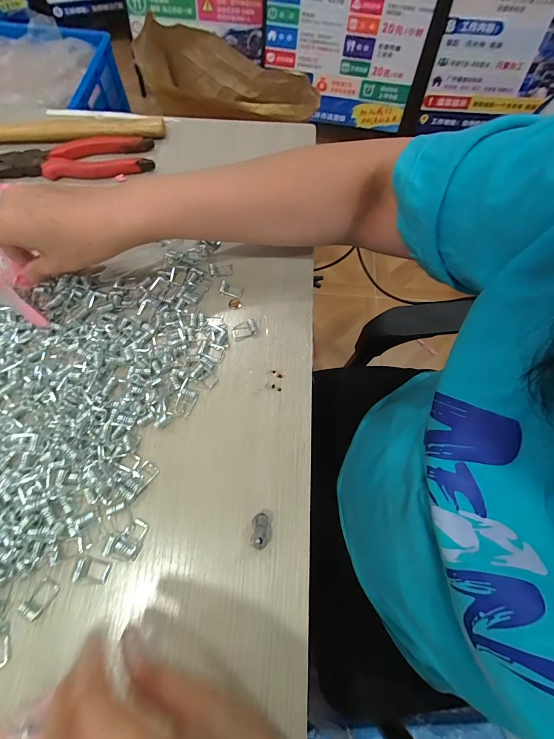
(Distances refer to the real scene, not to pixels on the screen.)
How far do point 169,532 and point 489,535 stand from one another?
0.215 m

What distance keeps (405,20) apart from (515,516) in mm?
1675

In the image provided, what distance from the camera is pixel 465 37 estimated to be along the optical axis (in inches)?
49.70

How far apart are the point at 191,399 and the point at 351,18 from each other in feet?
5.123

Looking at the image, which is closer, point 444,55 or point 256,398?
point 256,398

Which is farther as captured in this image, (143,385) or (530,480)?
(143,385)

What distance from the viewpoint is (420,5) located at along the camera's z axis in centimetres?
119.4

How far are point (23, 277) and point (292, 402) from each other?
0.268 metres

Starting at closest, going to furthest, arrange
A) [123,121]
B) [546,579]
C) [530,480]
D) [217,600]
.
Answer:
[546,579], [530,480], [217,600], [123,121]

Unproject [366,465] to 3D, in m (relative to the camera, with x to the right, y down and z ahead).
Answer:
(0.097, 0.103, 0.367)

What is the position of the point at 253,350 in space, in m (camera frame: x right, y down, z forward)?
(-0.021, -0.017, 0.307)

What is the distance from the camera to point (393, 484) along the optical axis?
33.0 cm

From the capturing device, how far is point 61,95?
1008 mm

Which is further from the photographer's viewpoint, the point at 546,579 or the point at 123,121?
the point at 123,121

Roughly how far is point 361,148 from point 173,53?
88.5 cm

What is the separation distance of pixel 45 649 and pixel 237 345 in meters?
0.249

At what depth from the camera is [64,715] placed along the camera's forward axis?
5.48 inches

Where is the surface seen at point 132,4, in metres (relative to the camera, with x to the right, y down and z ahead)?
(-0.569, -1.436, 1.341)

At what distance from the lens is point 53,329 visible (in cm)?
30.4

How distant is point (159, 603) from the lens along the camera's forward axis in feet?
0.768

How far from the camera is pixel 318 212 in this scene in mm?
281

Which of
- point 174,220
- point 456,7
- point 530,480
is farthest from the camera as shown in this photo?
point 456,7

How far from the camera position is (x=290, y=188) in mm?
263
